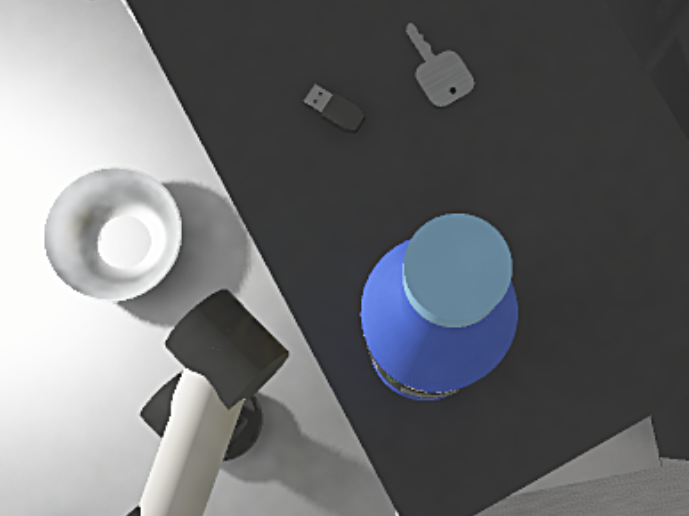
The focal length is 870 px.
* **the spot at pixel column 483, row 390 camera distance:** 458 mm
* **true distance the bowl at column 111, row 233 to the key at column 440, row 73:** 756 mm
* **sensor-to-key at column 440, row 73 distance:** 489 mm
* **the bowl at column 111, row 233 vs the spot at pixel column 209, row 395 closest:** the spot at pixel column 209, row 395
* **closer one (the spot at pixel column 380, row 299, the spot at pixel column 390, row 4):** the spot at pixel column 380, row 299
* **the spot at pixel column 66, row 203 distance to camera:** 1130 mm
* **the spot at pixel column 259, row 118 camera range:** 494 mm
